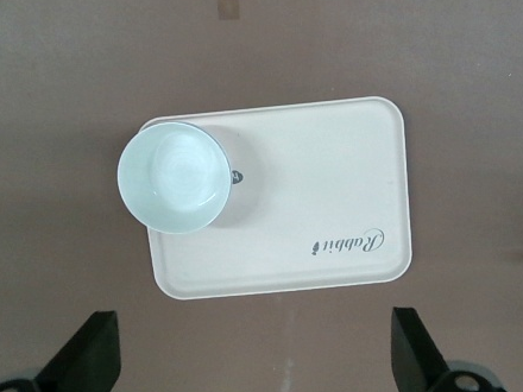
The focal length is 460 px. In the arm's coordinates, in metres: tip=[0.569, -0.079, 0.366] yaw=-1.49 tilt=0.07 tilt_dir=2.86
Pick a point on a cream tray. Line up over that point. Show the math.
Cream tray: at (317, 198)
Going straight down, the gripper lands at: (286, 147)
Gap right in the image ≈ 0.036 m
Gap up in the image ≈ -0.062 m
Image right, in the arm's axes = (cos(yaw), sin(yaw)) = (cos(-1.49), sin(-1.49)) = (0.081, -0.997)
Image up, in the arm's axes = (-sin(yaw), cos(yaw)) = (0.997, 0.081)
Move = gap right · image right + gap up · image up = 0.036 · (0.081, -0.997) + (-0.062) · (0.997, 0.081) = (-0.059, -0.041) m
New position = tip + move = (0.569, -0.079) + (-0.059, -0.041) = (0.510, -0.120) m
Distance to move = √((-0.059)² + (-0.041)²) = 0.072 m
Already lined up (within 0.02 m)? 0.072 ≥ 0.02, so no
